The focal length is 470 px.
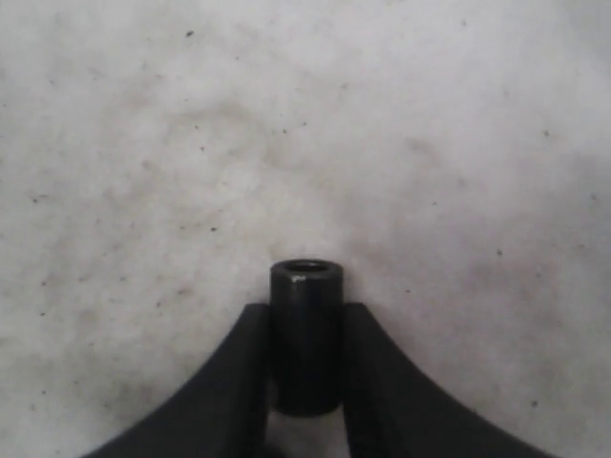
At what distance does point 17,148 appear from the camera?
119mm

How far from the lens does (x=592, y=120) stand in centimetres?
11.5

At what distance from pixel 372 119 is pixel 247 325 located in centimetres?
5.7

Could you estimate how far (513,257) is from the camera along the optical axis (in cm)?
11.9

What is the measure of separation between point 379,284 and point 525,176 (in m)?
0.04

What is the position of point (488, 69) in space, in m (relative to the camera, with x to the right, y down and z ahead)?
(0.044, -0.033, 0.114)

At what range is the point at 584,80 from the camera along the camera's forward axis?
114 millimetres

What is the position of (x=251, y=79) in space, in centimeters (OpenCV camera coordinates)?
(-1.4, -3.1, 11.5)

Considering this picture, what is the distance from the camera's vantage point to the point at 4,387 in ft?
0.42

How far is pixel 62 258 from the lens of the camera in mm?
122

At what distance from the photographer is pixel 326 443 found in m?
0.13

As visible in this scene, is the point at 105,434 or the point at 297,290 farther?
the point at 105,434

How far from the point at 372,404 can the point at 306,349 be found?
2.7 centimetres

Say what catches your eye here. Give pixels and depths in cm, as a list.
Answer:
- short black sleeve [306, 286]: 10.3 cm

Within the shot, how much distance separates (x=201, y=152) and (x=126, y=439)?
0.232 ft

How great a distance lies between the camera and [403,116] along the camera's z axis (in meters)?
0.12
